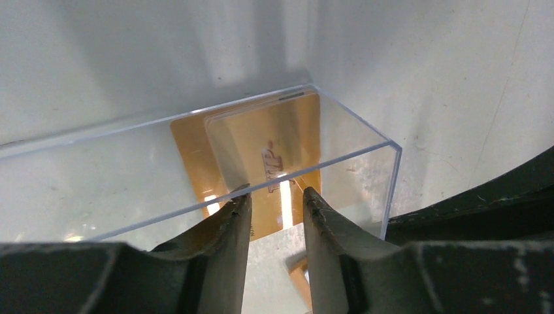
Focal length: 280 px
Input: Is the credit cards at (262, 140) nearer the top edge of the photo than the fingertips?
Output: yes
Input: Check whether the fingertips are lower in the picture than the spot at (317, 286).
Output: no
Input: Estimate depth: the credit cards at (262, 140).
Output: 0.140 metres
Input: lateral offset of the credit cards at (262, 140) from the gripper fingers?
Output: left by 0.007 metres
